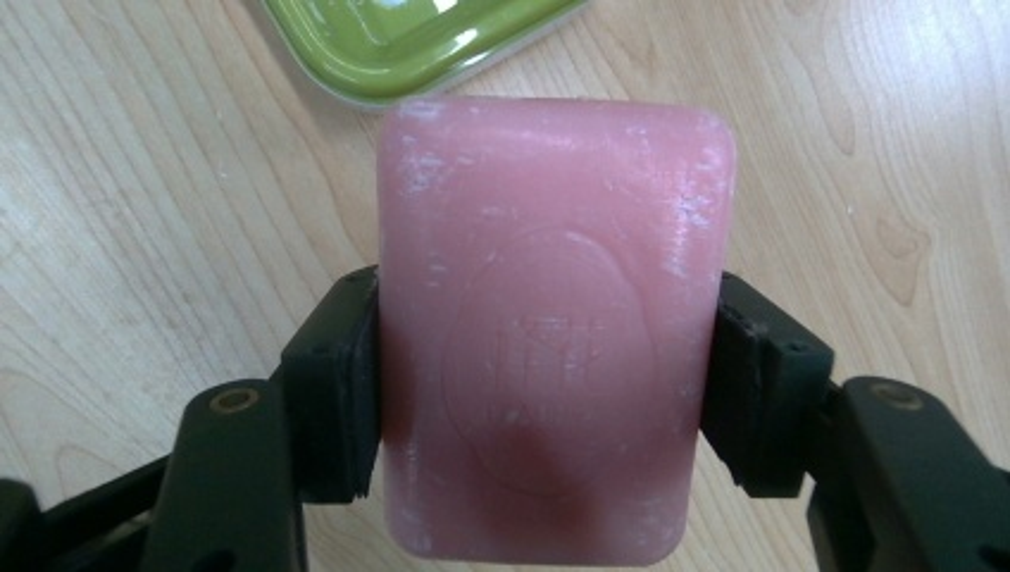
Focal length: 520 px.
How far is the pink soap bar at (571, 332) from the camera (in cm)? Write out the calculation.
Real size ≈ 4.8 cm
Opposite edges: (382, 327), (709, 336)
Size in pixels = √((709 - 382)² + (336 - 327)²) = 327 px
Depth = focal length × real size / size in pixels = 520 × 4.8 / 327 = 7.6 cm
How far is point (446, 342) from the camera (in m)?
0.075
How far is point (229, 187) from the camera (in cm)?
15.5
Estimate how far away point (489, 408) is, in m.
0.077
